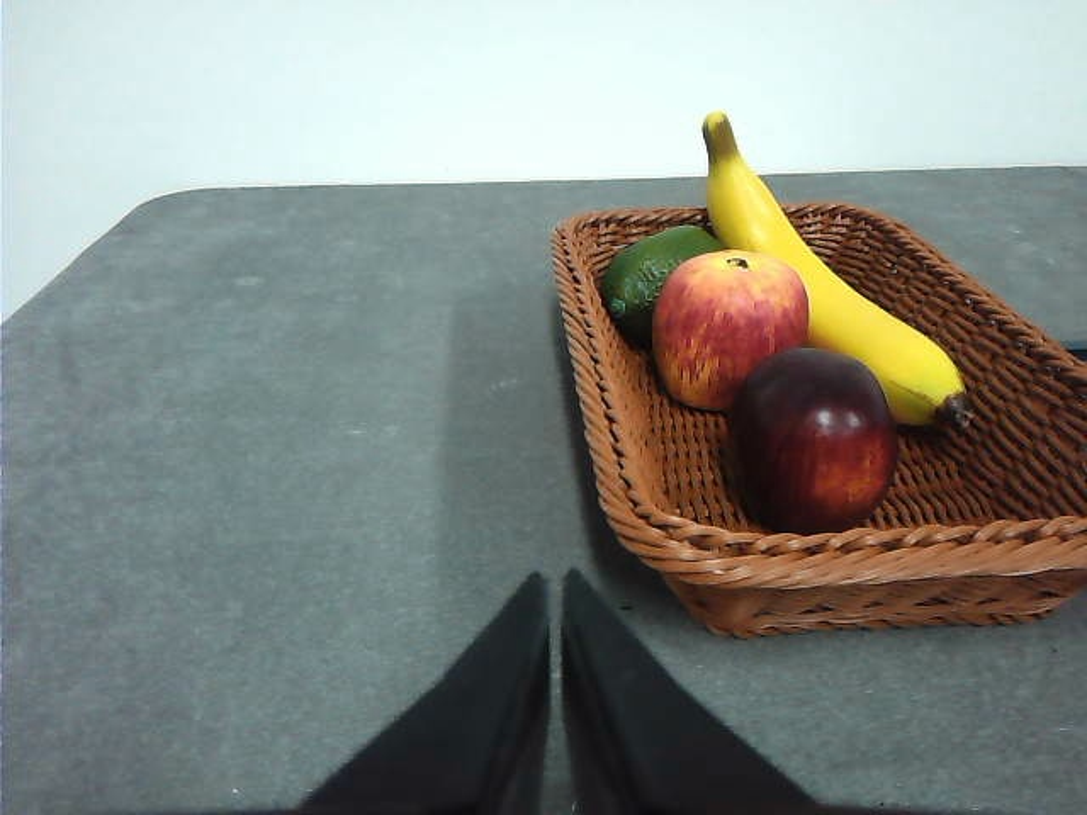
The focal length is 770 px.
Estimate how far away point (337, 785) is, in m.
0.07
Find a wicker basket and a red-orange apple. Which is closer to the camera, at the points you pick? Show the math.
Wicker basket: pixel (975, 539), depth ≈ 21.7 cm
Red-orange apple: pixel (731, 309), depth ≈ 32.6 cm
Depths: 21.7 < 32.6
Closer: wicker basket
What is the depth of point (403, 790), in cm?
6.9
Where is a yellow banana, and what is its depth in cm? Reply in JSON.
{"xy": [919, 377], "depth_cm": 32.2}
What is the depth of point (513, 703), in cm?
8.4
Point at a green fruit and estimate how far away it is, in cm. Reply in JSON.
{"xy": [639, 267], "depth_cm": 39.0}
